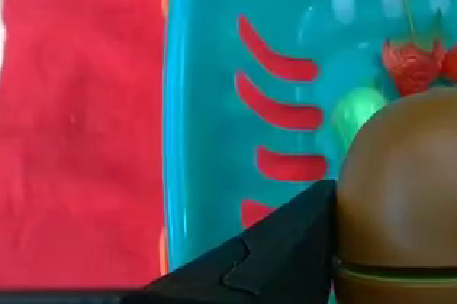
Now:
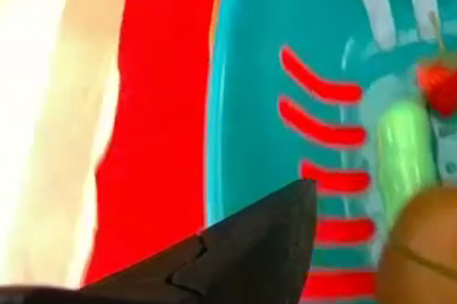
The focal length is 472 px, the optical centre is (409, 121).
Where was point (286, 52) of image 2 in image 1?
[242, 19]
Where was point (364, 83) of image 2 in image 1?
[321, 59]
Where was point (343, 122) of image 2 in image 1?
[298, 101]
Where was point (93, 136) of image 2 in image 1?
out of view
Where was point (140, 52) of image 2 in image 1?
[36, 3]
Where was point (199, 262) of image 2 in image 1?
on the gripper
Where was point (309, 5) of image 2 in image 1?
out of view
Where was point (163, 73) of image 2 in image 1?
[69, 30]
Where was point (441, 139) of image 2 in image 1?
hidden
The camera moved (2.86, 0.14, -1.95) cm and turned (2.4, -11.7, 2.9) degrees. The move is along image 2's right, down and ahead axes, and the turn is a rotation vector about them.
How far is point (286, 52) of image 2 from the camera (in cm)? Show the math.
Match in image 1: (242, 19)
Lens distortion: small
Corrected for the turn = (242, 19) rotated by (-2.4, 11.7, -2.9) degrees = (341, 50)
Parallax in x = 341 - 286 = 55 px
Pixels from centre = 341 - 409 = -68 px
Depth = (focal length × move right - pixels from centre × move ahead) / parallax = (472 × 2.86 - (-68) × (-1.95)) / 55 = (1349.92 - 132.6) / 55 = 1217.32 / 55 = 22.1 cm
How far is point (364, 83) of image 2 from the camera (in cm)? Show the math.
Match in image 1: (321, 59)
Lens distortion: small
Corrected for the turn = (321, 59) rotated by (-2.4, 11.7, -2.9) degrees = (416, 82)
Parallax in x = 416 - 364 = 52 px
Pixels from centre = 416 - 409 = 7 px
Depth = (focal length × move right - pixels from centre × move ahead) / parallax = (472 × 2.86 - 7 × (-1.95)) / 52 = (1349.92 - (-13.65)) / 52 = 1363.57 / 52 = 26.2 cm
